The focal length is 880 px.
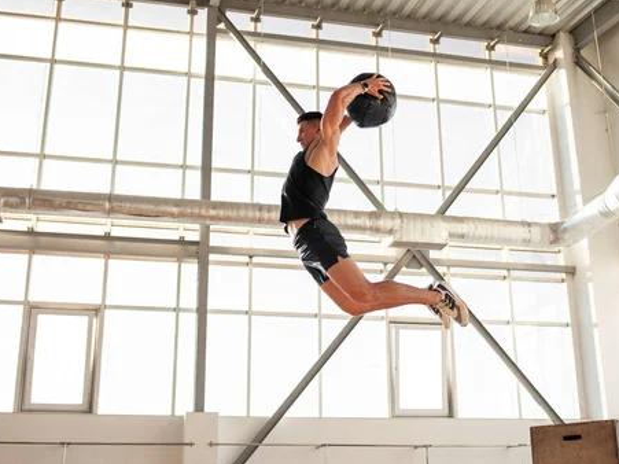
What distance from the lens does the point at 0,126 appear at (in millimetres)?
13822

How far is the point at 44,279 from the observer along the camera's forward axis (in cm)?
1311

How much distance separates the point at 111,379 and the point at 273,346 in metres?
2.44

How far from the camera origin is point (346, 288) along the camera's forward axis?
20.4 feet

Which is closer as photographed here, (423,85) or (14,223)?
(14,223)

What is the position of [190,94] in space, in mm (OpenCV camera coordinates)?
(-1967, -2274, 14577)

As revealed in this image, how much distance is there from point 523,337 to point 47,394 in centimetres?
751

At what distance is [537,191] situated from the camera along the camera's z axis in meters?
15.5

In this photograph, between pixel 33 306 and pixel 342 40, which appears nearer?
pixel 33 306

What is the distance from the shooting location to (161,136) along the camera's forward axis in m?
14.3

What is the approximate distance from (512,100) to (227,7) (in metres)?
5.37

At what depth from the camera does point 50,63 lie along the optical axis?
46.7ft

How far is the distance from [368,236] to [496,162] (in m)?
3.22

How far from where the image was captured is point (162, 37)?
14819 mm

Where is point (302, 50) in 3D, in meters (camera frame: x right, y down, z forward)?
(-0.12, -3.15, 15.28)

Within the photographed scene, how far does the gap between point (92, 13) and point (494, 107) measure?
7.10 m

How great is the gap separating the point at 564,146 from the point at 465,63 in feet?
7.57

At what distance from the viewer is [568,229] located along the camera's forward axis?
13.5 meters

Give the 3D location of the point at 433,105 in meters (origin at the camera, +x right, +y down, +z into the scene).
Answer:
(2.18, -2.24, 15.46)

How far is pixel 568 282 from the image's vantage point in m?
14.8
